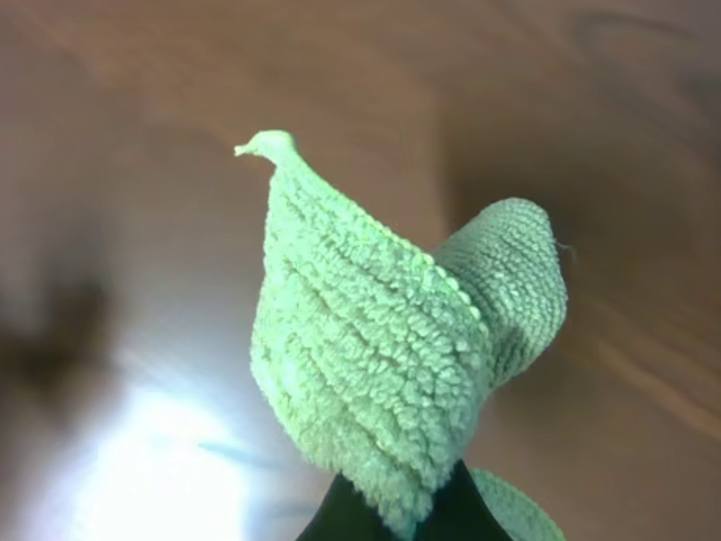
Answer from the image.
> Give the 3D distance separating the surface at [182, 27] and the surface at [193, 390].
The Euclidean distance from the surface at [182, 27] to the surface at [193, 390] measures 30.1 cm.
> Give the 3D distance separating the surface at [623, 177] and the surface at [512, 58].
The Euclidean distance from the surface at [623, 177] to the surface at [512, 58] measures 13.4 cm.
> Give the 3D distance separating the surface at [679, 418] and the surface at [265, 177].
The Euclidean distance from the surface at [679, 418] to the surface at [265, 177] measures 36.8 cm.
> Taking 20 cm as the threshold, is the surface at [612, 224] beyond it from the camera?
yes
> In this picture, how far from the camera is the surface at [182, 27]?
The estimated depth of the surface at [182, 27] from the camera is 43.8 cm.
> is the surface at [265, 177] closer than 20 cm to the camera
no
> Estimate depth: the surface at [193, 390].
From where the picture was taken, the surface at [193, 390] is about 39.3 cm away.
